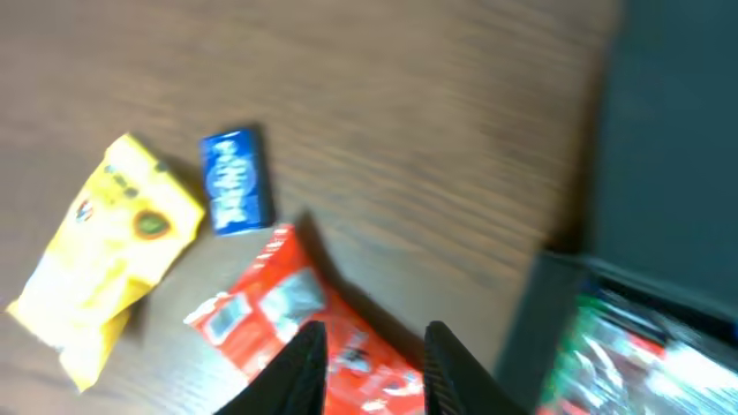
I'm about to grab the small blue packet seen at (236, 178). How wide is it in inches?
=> Approx. 1.9 in.
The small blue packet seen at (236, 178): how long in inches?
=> Approx. 3.1 in.
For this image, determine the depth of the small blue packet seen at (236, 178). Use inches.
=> Approx. 11.1 in.
